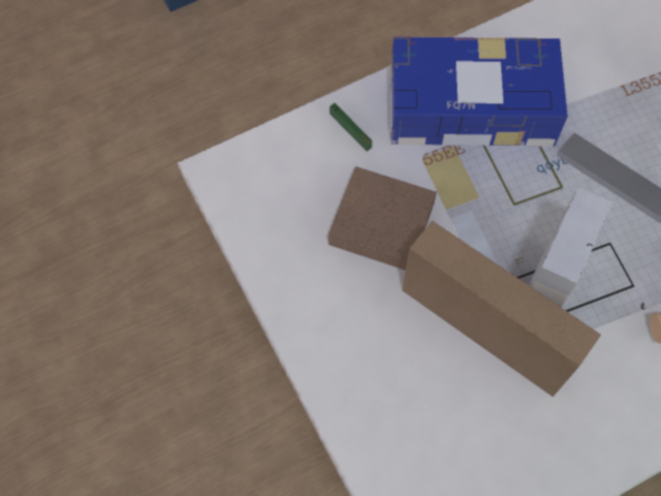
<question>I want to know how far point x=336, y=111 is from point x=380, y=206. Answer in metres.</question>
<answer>0.131</answer>
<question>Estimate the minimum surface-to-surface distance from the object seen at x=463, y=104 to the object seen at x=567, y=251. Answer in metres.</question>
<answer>0.127</answer>
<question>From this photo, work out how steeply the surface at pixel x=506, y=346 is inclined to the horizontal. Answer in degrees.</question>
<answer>90</answer>
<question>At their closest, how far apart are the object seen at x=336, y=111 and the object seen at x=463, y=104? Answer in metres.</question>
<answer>0.022</answer>
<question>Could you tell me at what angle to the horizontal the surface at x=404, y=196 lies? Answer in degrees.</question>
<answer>0</answer>
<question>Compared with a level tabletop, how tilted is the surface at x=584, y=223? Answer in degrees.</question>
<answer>0</answer>
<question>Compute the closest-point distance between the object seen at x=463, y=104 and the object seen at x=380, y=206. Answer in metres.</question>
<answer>0.052</answer>
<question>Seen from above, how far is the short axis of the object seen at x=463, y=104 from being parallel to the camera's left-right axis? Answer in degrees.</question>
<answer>88</answer>
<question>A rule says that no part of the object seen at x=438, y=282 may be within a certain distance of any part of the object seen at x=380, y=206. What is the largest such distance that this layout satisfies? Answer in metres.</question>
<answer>0.005</answer>
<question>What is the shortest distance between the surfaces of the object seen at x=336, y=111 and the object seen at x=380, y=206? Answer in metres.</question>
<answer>0.034</answer>
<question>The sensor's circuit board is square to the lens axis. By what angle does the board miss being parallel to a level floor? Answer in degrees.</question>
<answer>23</answer>
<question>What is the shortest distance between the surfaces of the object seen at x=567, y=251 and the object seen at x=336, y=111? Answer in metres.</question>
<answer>0.219</answer>
